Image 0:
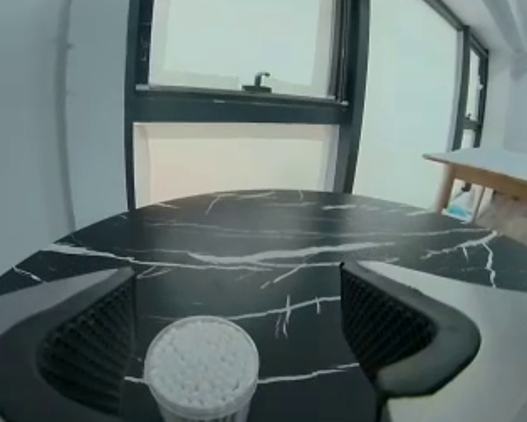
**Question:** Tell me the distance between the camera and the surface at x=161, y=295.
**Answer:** 25.2cm

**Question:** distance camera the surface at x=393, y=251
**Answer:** 36.4cm

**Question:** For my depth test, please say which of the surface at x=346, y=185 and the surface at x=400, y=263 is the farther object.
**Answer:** The surface at x=346, y=185

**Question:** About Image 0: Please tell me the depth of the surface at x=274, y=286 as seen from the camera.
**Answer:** 28.5cm

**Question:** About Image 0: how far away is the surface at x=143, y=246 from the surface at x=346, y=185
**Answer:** 96.8cm

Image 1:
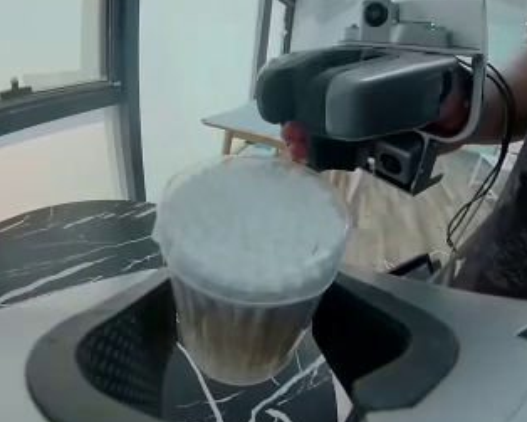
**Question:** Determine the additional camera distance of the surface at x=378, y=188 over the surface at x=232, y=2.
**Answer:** 90.0cm

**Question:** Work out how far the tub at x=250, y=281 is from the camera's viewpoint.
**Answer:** 6.2cm

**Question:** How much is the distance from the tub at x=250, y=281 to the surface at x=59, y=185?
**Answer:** 112.9cm

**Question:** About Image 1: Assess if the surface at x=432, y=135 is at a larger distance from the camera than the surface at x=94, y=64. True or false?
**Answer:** False

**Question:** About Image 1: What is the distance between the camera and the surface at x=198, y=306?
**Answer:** 7.2cm

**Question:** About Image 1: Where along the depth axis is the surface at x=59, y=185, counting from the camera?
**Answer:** 84.3cm

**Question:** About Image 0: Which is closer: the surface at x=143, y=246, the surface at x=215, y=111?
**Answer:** The surface at x=143, y=246

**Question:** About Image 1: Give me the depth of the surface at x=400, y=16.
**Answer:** 13.1cm

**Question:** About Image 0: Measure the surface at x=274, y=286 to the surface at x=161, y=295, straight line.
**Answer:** 11.9cm

